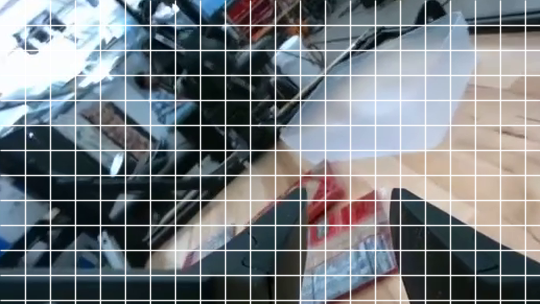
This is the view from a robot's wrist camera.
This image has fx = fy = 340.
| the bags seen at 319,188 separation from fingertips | 12.9 in. |
